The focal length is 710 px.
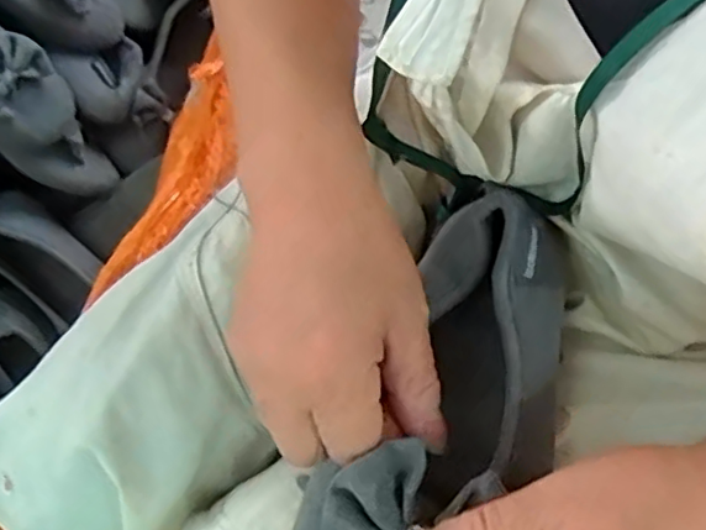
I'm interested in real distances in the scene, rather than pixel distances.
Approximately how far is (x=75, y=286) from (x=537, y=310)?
55.5 cm

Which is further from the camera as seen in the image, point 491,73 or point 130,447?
point 130,447

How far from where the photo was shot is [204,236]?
38.8cm

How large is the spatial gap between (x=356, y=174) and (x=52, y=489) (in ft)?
0.70

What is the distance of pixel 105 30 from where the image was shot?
0.69 meters

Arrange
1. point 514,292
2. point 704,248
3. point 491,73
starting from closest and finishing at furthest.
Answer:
point 704,248
point 491,73
point 514,292

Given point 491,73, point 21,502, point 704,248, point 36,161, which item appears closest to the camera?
point 704,248

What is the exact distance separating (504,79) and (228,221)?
0.17m

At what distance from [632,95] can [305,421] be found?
16.2 centimetres

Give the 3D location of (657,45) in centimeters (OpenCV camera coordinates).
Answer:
(8.7, -6.2, 20.5)

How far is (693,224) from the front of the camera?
0.23 meters

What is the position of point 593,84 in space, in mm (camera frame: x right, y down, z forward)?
(78, -58, 233)

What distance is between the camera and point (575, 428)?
33.3 centimetres

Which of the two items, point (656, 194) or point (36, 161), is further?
point (36, 161)

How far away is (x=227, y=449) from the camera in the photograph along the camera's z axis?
36.6cm

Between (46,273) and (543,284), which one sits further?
(46,273)

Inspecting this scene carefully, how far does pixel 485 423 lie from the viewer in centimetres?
32.8

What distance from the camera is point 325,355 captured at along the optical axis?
25.8 centimetres

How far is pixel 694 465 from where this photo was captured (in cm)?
23.0

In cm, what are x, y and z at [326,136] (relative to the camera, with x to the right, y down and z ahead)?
(-1.1, -5.1, 28.6)

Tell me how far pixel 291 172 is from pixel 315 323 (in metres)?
0.06

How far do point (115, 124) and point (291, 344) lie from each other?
1.648 ft

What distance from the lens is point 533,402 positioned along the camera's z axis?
0.30 metres
